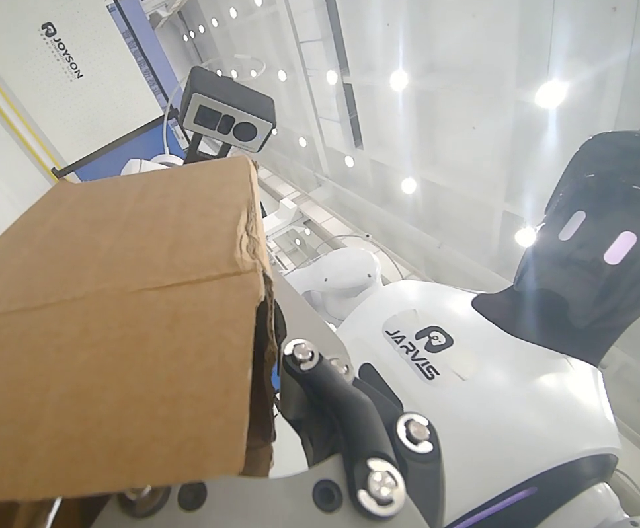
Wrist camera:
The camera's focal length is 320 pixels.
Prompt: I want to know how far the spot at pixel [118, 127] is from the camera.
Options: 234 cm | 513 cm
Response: 234 cm

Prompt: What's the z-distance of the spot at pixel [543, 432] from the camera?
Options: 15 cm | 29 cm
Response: 29 cm

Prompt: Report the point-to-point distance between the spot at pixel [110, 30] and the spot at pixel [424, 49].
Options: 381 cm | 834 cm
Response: 381 cm

